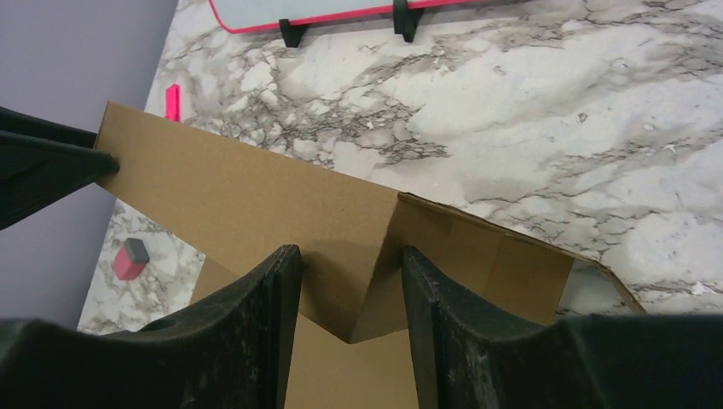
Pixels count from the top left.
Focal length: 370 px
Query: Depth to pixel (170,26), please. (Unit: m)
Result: ~0.629 m
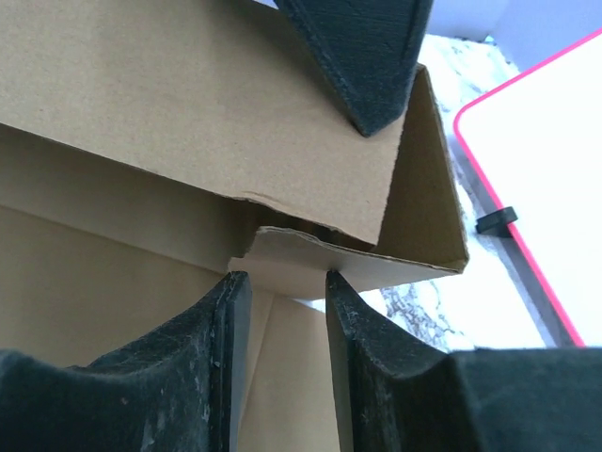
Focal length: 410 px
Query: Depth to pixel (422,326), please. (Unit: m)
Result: ~0.296 m
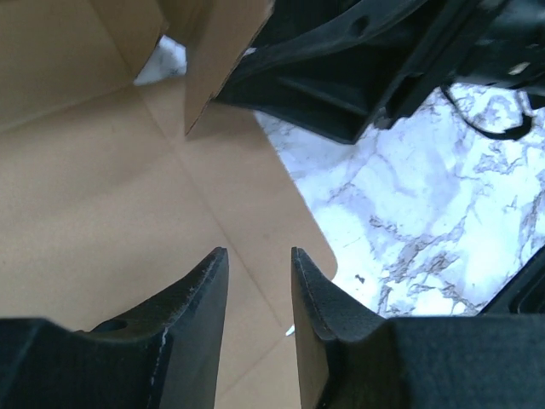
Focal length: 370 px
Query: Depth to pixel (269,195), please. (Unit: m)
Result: ~0.247 m
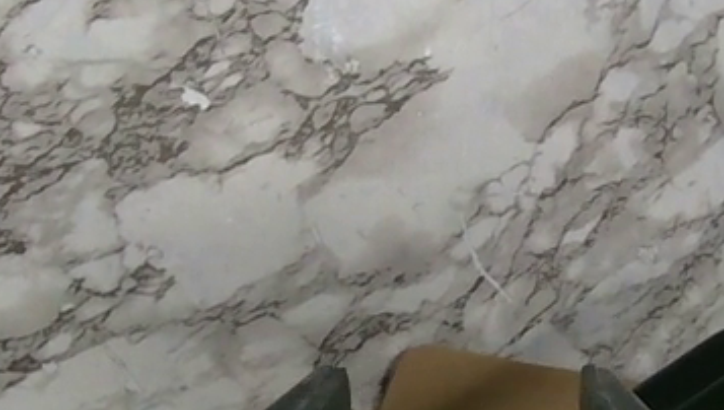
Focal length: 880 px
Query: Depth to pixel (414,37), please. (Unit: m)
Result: ~0.322 m
